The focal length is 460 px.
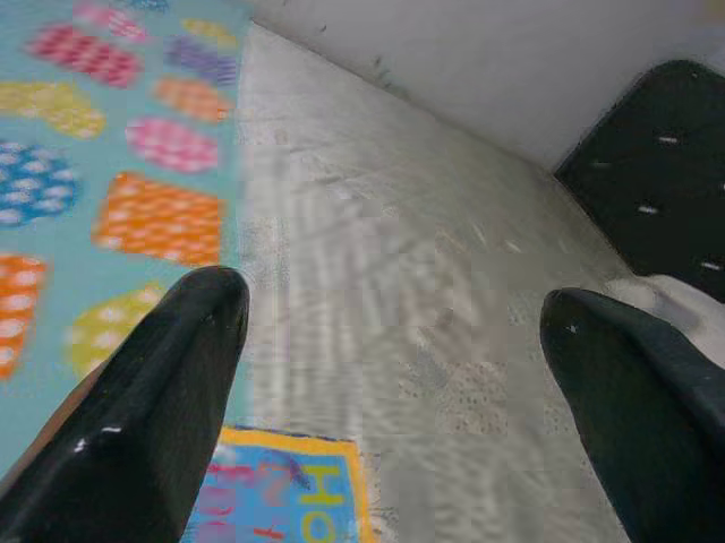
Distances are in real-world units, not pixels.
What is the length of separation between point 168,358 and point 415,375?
0.530 m

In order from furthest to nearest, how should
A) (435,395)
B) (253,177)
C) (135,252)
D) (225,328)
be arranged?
(253,177), (435,395), (135,252), (225,328)

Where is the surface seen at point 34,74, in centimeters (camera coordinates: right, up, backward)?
(-42.6, 25.4, -58.8)

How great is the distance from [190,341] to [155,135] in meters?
0.651

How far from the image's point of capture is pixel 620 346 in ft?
0.248

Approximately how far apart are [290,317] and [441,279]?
32.1 centimetres

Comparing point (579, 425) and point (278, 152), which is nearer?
point (579, 425)

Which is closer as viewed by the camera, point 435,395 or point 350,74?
point 435,395

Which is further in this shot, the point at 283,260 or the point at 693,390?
the point at 283,260

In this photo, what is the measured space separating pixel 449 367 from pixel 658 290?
706mm

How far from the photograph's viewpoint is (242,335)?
0.100 metres

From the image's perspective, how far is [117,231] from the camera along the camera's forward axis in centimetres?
48.3

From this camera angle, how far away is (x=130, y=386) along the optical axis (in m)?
0.061

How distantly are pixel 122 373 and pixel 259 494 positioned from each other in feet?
1.145

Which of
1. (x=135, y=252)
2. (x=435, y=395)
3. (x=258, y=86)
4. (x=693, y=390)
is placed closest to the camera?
(x=693, y=390)

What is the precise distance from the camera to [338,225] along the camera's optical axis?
72.1 cm

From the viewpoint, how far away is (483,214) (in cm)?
108.5

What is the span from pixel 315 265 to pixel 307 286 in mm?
47

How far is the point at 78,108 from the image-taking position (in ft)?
1.924

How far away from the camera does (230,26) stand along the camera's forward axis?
1.046 metres

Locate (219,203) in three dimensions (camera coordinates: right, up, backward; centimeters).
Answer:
(-19.5, 9.1, -60.4)

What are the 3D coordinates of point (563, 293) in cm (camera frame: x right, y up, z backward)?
(4.0, -0.4, -9.6)

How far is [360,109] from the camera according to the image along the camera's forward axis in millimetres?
1143
